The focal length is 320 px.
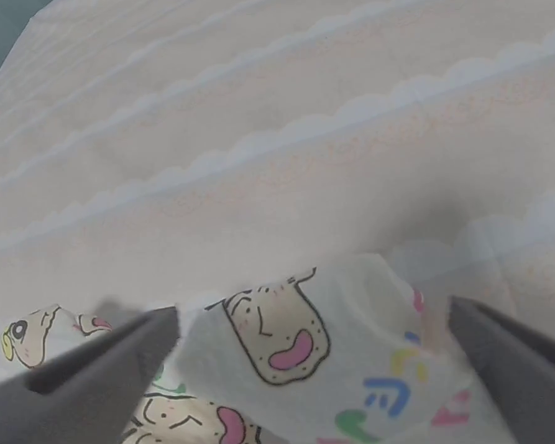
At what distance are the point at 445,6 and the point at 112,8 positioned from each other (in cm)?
46.0

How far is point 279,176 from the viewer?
0.492 feet

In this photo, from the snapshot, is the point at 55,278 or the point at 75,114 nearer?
the point at 55,278

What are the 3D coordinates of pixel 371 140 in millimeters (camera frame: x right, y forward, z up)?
(42, 136, 36)

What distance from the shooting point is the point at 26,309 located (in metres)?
0.195

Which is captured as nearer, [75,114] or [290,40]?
[290,40]

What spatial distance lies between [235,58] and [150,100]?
0.245 ft

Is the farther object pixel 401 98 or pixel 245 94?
pixel 245 94

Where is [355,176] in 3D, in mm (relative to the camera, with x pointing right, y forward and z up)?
(33, 134, 19)

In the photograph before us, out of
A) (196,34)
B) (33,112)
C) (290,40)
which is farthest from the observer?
(33,112)

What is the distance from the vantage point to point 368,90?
146 mm

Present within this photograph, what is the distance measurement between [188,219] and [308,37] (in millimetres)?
132

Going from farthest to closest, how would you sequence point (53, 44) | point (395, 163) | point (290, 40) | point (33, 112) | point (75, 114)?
point (53, 44)
point (33, 112)
point (75, 114)
point (290, 40)
point (395, 163)

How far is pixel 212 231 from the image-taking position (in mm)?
154

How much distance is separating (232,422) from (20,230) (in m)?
0.249

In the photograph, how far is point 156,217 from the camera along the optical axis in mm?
173

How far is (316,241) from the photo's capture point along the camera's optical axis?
13.1 cm

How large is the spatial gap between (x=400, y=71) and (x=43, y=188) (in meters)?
0.287

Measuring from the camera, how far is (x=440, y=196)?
115 mm

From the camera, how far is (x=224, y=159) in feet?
0.551

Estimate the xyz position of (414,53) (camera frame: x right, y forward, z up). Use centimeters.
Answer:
(7.2, 14.3, 8.6)

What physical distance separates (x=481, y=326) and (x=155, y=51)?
0.301m

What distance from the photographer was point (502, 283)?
3.79 inches
